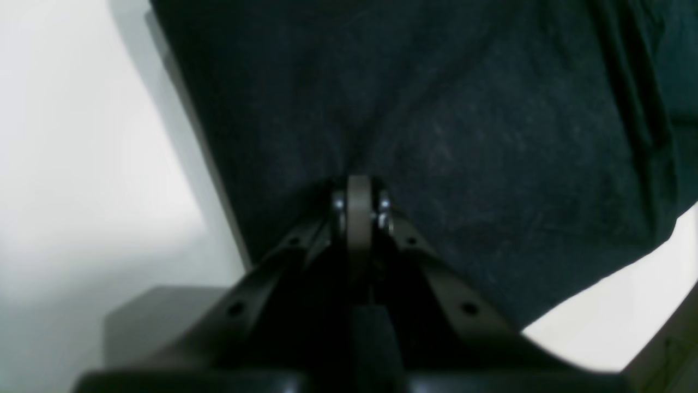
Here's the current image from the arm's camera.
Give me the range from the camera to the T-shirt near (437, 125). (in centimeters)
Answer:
13.9
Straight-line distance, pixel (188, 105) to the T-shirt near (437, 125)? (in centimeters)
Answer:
10.6
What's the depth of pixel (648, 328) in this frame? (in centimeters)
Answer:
20.7
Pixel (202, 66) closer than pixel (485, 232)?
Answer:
Yes.
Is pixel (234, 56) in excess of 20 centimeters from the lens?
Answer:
No.
